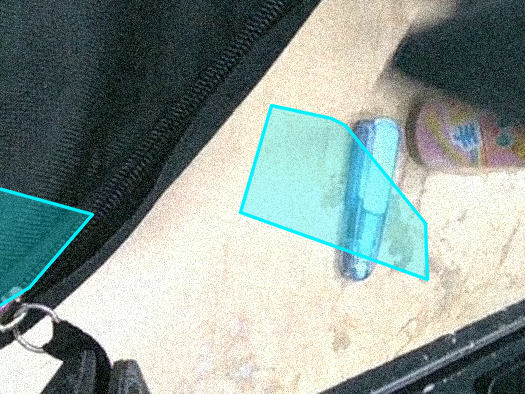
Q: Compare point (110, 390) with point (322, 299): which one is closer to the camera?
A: Point (110, 390) is in front.
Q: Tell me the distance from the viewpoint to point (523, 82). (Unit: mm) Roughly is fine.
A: That's 134 millimetres.
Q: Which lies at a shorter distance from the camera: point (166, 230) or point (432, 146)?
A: point (166, 230)
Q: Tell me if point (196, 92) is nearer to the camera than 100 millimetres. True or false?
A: false
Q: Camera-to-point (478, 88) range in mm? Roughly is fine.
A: Depth: 135 millimetres.
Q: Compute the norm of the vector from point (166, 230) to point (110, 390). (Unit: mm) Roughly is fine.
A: It's about 179 millimetres.
